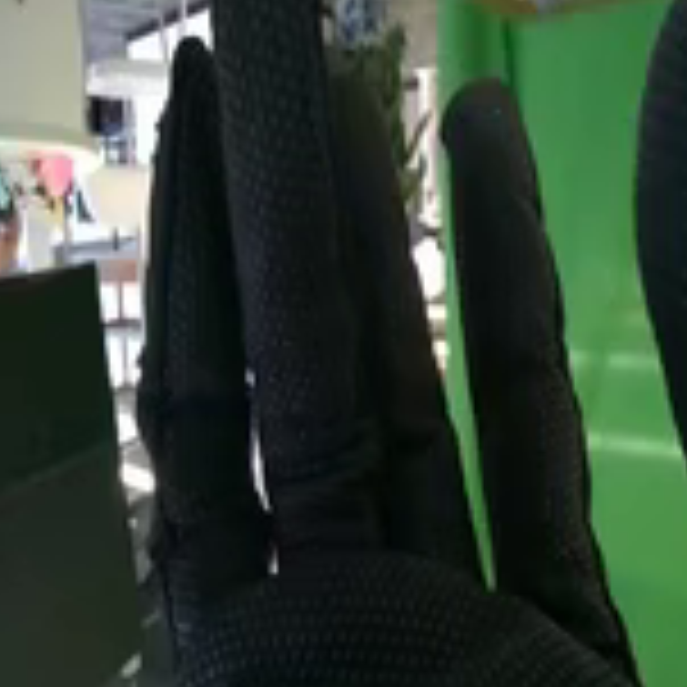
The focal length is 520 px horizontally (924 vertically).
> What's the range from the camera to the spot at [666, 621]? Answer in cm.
Estimated at 121.4 cm.
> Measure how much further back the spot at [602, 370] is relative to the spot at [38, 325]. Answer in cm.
Something like 40.3 cm.
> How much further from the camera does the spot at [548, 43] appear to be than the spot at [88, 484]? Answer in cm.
Looks like 35.8 cm.
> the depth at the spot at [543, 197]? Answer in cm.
It's about 120.0 cm away.
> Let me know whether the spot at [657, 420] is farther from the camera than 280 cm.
nope
